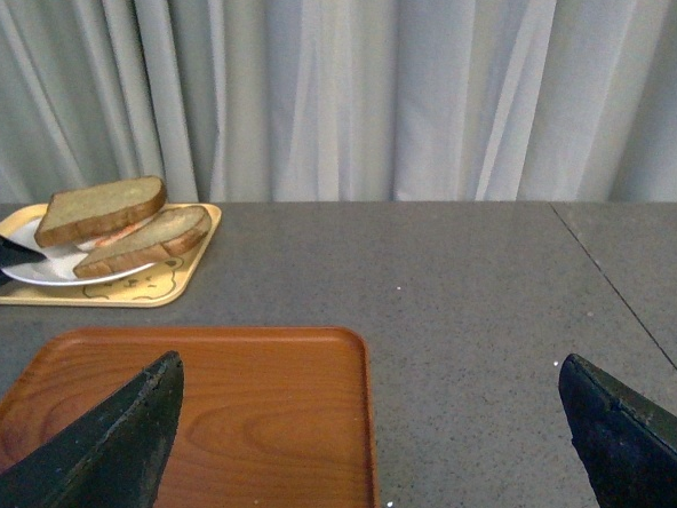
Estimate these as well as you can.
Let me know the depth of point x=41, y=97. About 24.2 inches
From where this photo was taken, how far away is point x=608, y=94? About 23.7 inches
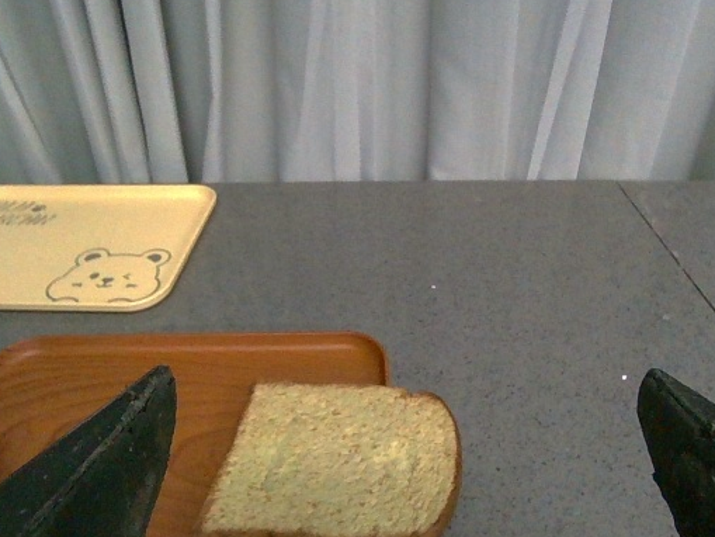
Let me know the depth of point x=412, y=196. About 26.3 inches
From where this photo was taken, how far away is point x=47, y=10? About 23.5 inches
